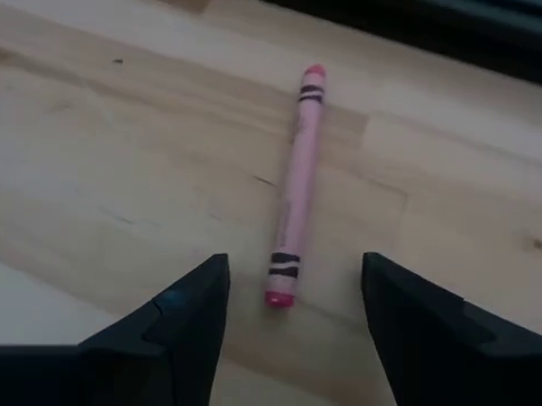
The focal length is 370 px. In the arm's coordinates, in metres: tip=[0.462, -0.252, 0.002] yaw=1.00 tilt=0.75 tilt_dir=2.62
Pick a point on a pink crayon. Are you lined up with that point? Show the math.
Pink crayon: pixel (294, 186)
Where the gripper would land if lowered straight down: (297, 267)
Error right in the image ≈ -0.001 m
Error up in the image ≈ 0.026 m
Image right, in the arm's axes = (cos(yaw), sin(yaw)) = (cos(1.00), sin(1.00)) = (0.540, 0.841)
Image up, in the arm's axes = (-sin(yaw), cos(yaw)) = (-0.841, 0.540)
Move = error right · image right + error up · image up = -0.001 · (0.540, 0.841) + 0.026 · (-0.841, 0.540) = (-0.022, 0.013) m
New position = tip + move = (0.462, -0.252) + (-0.022, 0.013) = (0.440, -0.239) m
Length of the move = √((-0.022)² + 0.013²) = 0.026 m
Lined up (within 0.02 m)? 0.026 ≥ 0.02, so no
